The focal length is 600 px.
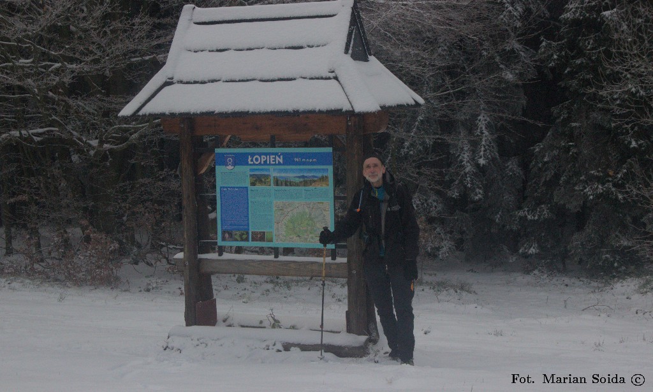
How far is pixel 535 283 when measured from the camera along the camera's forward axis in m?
17.2

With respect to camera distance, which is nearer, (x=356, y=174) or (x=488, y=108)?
(x=356, y=174)

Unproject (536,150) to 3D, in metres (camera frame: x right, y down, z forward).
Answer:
(6.05, -1.32, 17.38)

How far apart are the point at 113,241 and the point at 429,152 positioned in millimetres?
8960

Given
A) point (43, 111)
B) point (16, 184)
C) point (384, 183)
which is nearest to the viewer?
point (384, 183)

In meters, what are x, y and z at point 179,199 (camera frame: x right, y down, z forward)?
(-3.78, 0.08, 15.52)

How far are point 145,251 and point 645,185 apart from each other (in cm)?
1199

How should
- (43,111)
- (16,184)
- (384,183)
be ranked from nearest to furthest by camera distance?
(384,183)
(43,111)
(16,184)

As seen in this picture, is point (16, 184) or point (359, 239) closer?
point (359, 239)

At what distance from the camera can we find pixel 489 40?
16906 millimetres

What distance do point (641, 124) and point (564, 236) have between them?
16.1 feet

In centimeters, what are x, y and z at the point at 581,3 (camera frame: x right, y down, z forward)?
(641, -483, 1514)

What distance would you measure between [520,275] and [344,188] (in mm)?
6275

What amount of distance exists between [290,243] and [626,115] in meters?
11.0

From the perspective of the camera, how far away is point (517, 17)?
16.5 metres

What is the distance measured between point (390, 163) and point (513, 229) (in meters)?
5.68

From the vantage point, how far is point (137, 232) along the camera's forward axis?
600 inches

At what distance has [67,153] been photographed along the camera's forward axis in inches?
626

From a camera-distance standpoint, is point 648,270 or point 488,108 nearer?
point 648,270

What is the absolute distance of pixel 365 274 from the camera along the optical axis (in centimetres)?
610

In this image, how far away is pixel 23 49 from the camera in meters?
14.1

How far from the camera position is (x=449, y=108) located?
16578 mm

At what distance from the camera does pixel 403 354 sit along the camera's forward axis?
19.5ft
